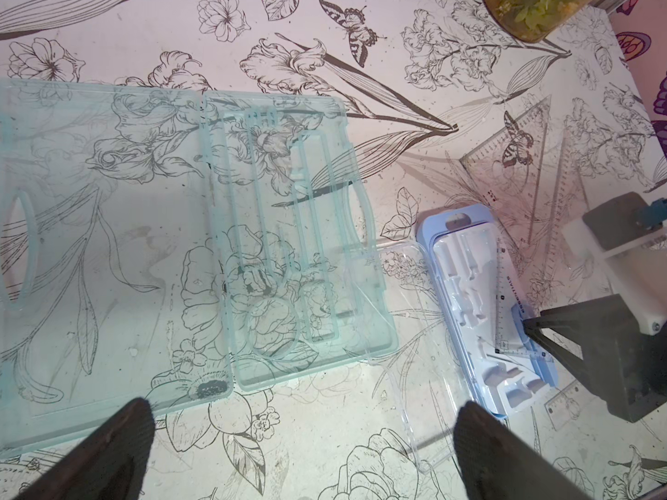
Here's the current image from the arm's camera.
What's the depth of the spot at pixel x=636, y=48 in this frame?
a: 14.8 inches
b: 25.1 inches
Answer: b
Checking: how far is the spot at pixel x=238, y=14 from my camera right now?
a: 6.6 inches
b: 18.1 inches
c: 12.9 inches
d: 9.2 inches
Answer: c
In this picture, how far from the camera is the spot at pixel x=521, y=31?
a: 28.8 inches
b: 19.9 inches
Answer: b
Of the spot at pixel x=489, y=122 and the spot at pixel x=87, y=25, which is a longer way from the camera?
a: the spot at pixel x=489, y=122
b: the spot at pixel x=87, y=25
Answer: a
How far is the spot at pixel x=95, y=439 from me, looking through this camera?
a: 2.8 inches
b: 4.1 inches
Answer: a
